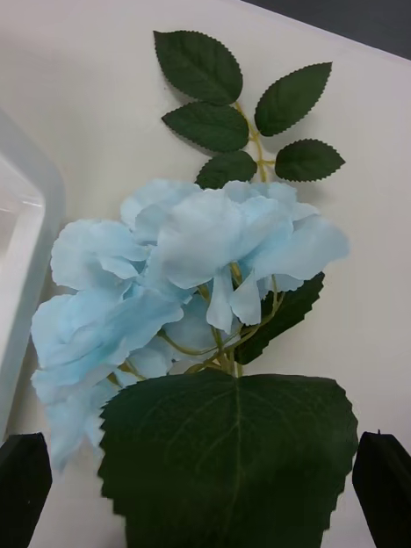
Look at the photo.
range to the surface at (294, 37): 265mm
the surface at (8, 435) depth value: 191mm
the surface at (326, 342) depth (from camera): 239mm
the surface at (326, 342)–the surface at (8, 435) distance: 205mm
